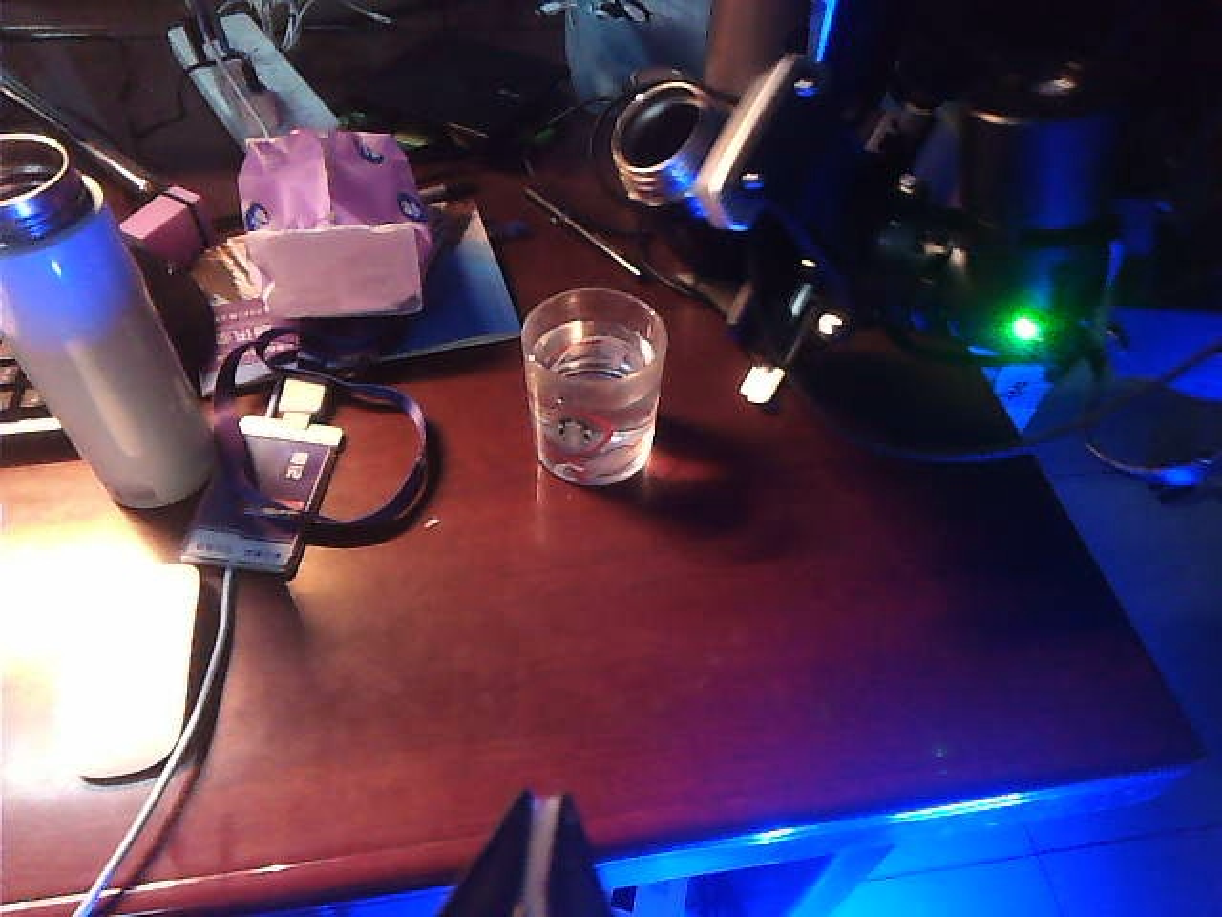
What gripper opening do I need for the cup?
=> 72 millimeters.
Does a 56 millimeters opening suffice to grasp the pink tissue pack across its width?
=> No.
Give me the range from the camera to the pink tissue pack.
=> 527 millimeters.
What's the overall length of the cup?
=> 112 millimeters.
